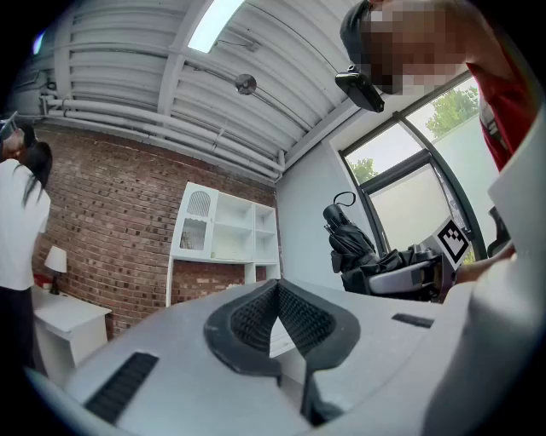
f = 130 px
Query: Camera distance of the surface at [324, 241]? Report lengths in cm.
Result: Around 135.7 cm
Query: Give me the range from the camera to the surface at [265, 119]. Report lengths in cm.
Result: Around 149.4 cm
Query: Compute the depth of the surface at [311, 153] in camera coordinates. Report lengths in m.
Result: Around 1.799 m
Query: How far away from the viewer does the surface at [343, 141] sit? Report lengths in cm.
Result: Around 151.5 cm
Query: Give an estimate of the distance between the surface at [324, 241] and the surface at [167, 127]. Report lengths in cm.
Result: Around 238.5 cm
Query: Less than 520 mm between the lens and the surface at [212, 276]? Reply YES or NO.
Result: NO
